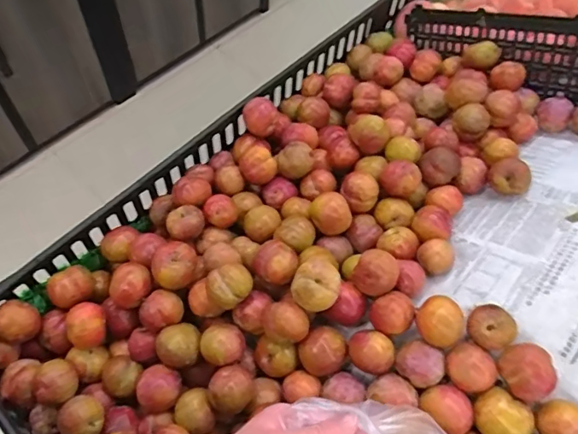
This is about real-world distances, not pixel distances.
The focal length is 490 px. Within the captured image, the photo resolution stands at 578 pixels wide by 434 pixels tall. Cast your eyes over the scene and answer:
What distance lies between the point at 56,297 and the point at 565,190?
58.6 cm

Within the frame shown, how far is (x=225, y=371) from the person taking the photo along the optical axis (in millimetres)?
469

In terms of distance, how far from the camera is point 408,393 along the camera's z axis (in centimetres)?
45.6

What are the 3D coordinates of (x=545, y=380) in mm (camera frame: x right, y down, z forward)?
(222, 142, 434)

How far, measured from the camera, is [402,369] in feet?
1.521

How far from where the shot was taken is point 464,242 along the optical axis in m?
0.563

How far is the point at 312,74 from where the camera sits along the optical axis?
2.421 feet

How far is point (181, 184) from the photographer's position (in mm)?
582

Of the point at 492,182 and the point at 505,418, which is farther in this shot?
the point at 492,182

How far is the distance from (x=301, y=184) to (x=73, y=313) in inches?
11.82

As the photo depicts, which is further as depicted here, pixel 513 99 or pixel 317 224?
pixel 513 99

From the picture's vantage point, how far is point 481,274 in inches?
20.72

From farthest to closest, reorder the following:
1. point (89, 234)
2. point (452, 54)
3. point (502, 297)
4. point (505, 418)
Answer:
1. point (452, 54)
2. point (89, 234)
3. point (502, 297)
4. point (505, 418)

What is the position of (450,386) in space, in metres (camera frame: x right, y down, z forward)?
(0.148, 0.156, 0.456)

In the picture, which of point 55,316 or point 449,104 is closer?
point 55,316

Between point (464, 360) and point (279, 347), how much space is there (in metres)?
0.175

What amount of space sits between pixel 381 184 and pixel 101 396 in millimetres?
390

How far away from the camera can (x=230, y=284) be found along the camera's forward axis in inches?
19.15

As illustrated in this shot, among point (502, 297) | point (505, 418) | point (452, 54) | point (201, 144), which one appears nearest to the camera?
point (505, 418)

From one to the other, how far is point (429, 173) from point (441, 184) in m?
0.021

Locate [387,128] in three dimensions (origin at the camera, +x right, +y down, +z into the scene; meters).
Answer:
(0.122, -0.110, 0.614)

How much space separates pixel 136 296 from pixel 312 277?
7.32 inches

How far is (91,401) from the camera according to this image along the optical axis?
1.557 feet
